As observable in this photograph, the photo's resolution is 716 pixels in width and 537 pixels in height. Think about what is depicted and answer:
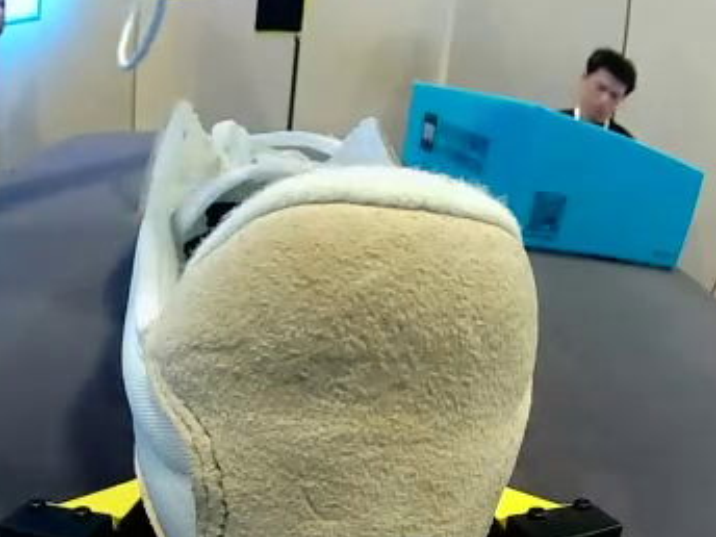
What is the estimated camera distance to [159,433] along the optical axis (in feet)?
0.196

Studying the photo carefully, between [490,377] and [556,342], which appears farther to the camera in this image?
[556,342]

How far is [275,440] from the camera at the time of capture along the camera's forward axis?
2.21 inches

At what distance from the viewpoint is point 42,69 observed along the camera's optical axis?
57.93 inches

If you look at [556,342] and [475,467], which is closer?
[475,467]

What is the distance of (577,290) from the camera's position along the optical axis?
1.151ft

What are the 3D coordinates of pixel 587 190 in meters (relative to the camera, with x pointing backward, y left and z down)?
(-0.407, -0.239, -0.086)

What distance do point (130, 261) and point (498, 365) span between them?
0.917 feet

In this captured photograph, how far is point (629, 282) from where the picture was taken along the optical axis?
40.2 centimetres

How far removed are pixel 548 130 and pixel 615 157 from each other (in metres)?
0.096

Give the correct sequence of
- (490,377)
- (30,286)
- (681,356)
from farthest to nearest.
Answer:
(681,356)
(30,286)
(490,377)

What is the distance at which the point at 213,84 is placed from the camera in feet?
5.376

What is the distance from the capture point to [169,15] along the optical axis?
1.530m

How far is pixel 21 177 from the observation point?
1.499 feet

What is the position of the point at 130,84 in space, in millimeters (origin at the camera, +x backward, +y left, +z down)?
(-1700, 1013, -885)

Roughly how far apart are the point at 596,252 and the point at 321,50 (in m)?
1.450

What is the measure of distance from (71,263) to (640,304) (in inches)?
18.85

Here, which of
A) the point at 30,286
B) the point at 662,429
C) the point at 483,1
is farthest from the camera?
the point at 483,1

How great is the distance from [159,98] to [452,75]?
1287mm

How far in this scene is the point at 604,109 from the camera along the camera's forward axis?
1355 mm

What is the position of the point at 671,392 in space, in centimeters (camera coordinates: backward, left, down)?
(-22.9, -21.2, 7.3)

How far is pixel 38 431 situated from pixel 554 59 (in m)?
2.100
